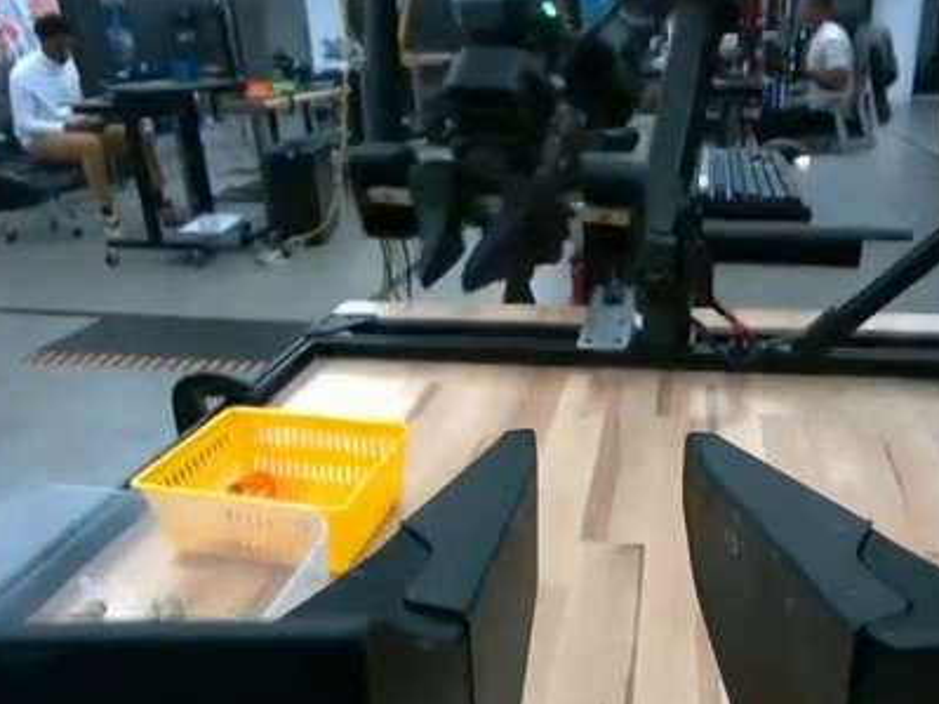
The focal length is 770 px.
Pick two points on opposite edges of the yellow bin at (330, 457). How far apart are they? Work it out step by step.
Real size ~ 16.4 cm
Edge pixels: (140, 473), (395, 501)
Apparent size = sqrt((395 - 140)**2 + (501 - 473)**2) = 257 px
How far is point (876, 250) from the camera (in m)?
1.004
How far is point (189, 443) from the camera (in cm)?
53.0
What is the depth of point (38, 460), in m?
2.364
